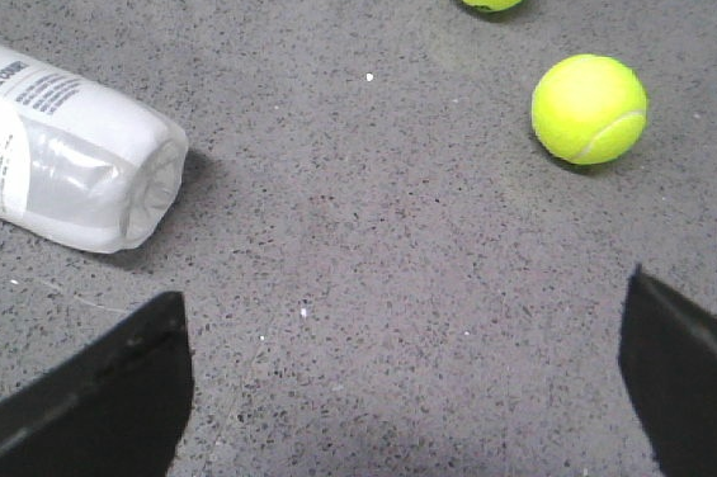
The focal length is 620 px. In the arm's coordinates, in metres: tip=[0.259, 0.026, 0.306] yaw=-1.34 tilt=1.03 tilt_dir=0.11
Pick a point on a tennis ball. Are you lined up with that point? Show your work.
Tennis ball: at (589, 102)
Going straight down, the gripper lands: below the image
Error right in the image ≈ 0.133 m
Error up in the image ≈ 0.199 m
Image right, in the arm's axes = (cos(yaw), sin(yaw)) = (cos(-1.34), sin(-1.34)) = (0.229, -0.973)
Image up, in the arm's axes = (-sin(yaw), cos(yaw)) = (0.973, 0.229)
Move = error right * image right + error up * image up = 0.133 * (0.229, -0.973) + 0.199 * (0.973, 0.229) = (0.224, -0.084) m
Goal = tip + move = (0.259, 0.026) + (0.224, -0.084) = (0.483, -0.058) m
Distance to move = sqrt(0.224^2 + (-0.084)^2) = 0.239 m
Lined up (within 0.02 m)? 0.239 >= 0.02, so no
